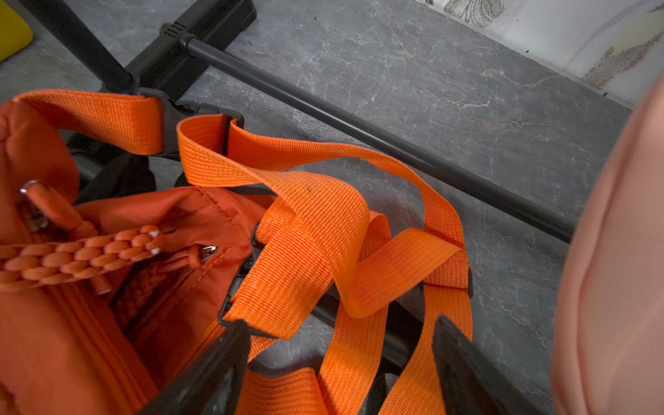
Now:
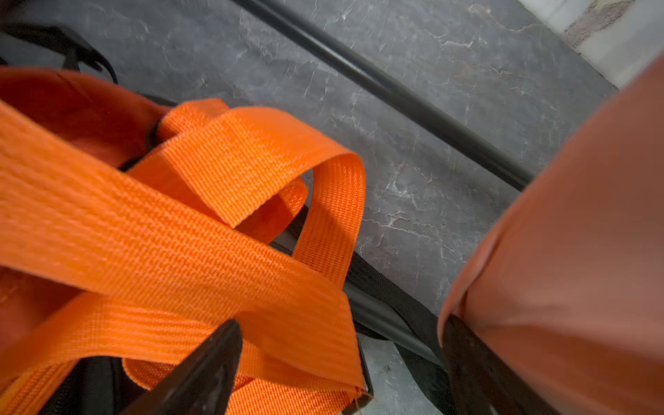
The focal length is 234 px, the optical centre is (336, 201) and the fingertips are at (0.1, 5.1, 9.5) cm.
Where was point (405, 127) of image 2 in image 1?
[433, 184]
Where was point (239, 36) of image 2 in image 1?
[293, 126]
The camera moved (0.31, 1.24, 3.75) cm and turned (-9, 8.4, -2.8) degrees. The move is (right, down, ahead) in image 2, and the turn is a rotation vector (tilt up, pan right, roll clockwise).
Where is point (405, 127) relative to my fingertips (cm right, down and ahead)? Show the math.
In image 1: (433, 184)
Lens distortion: small, but non-square pixels can throw off triangulation
Depth by eye: about 23.1 cm
Right of the camera: about 6.8 cm
Down from the camera: about -6.8 cm
From the fingertips = (right, down, depth) - fingertips = (6.8, -6.8, 23.1) - (0.1, 5.1, 9.5) = (6.7, -11.9, 13.6) cm
Would the fingertips close on that exact spot? no
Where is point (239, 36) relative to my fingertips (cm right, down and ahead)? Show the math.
In image 1: (293, 126)
Lens distortion: small, but non-square pixels can throw off triangulation
Depth by eye: about 21.2 cm
Right of the camera: about -8.8 cm
Down from the camera: about -13.9 cm
From the fingertips = (right, down, depth) - fingertips = (-8.8, -13.9, 21.2) - (0.1, 5.1, 9.5) = (-8.9, -19.0, 11.7) cm
Would the fingertips close on that exact spot? no
